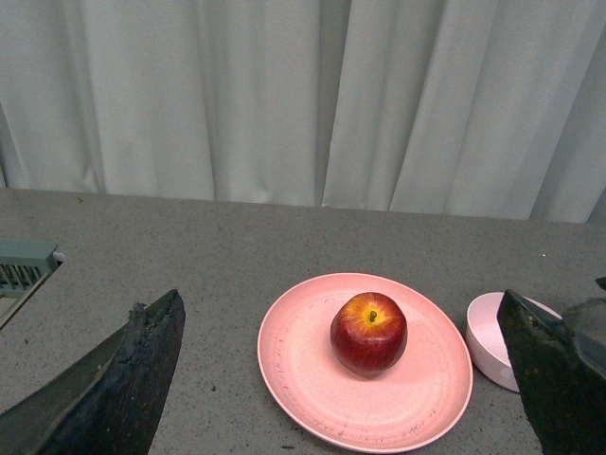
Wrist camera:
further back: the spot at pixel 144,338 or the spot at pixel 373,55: the spot at pixel 373,55
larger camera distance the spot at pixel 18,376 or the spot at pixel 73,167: the spot at pixel 73,167
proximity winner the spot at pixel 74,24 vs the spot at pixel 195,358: the spot at pixel 195,358
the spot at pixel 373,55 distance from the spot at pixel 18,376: 59.4 centimeters
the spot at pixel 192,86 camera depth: 59.4 centimeters
